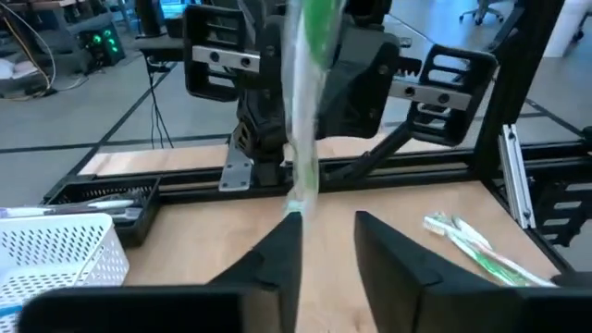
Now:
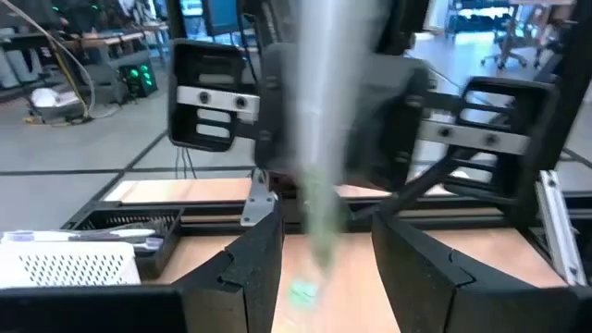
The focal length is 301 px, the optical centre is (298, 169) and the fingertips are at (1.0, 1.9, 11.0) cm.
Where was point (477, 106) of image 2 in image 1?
[439, 68]
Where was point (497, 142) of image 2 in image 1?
[447, 100]
